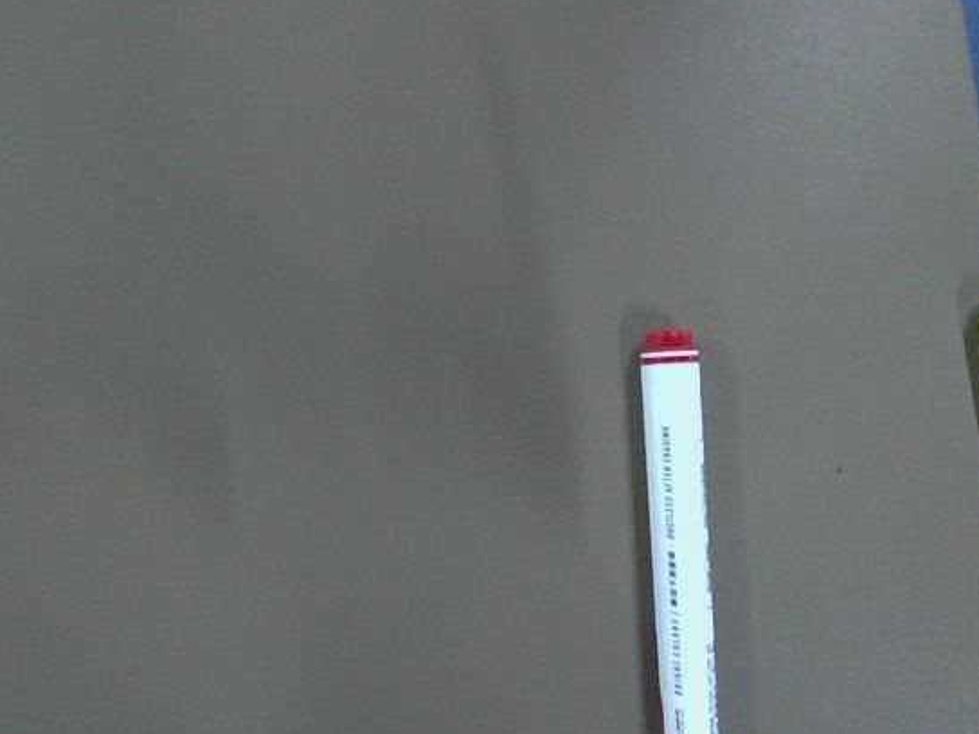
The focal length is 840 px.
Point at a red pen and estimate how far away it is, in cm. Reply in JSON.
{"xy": [672, 371], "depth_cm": 22.0}
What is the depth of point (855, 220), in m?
0.235
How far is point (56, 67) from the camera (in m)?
0.237
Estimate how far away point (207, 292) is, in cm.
23.5
